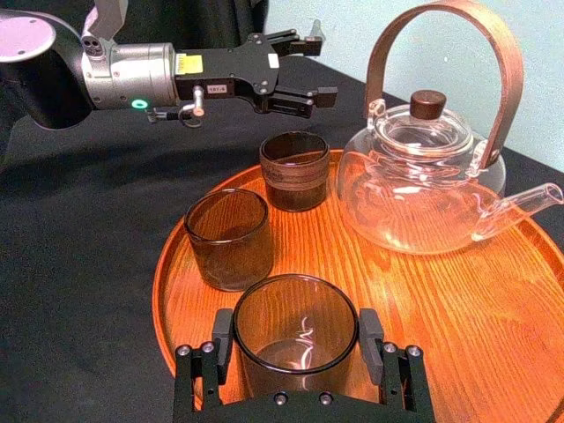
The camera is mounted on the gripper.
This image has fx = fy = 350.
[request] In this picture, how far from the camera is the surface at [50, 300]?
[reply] Estimated at 30 cm.
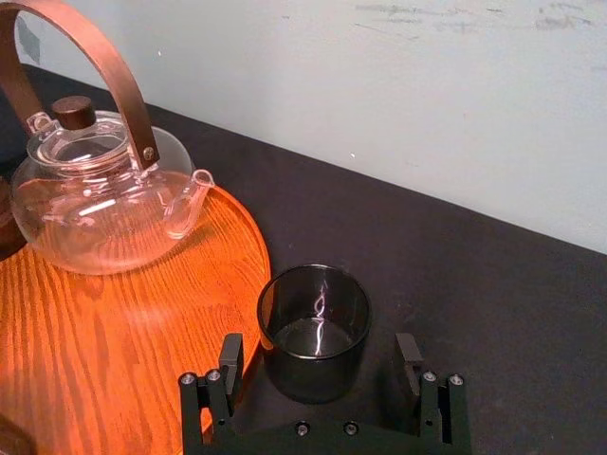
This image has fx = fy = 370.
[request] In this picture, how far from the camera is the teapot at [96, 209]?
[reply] Estimated at 27 cm.
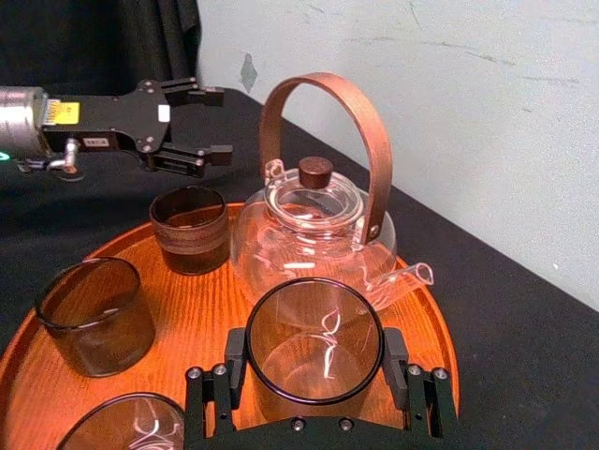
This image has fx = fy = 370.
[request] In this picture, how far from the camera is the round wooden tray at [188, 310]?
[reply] Estimated at 32 cm.
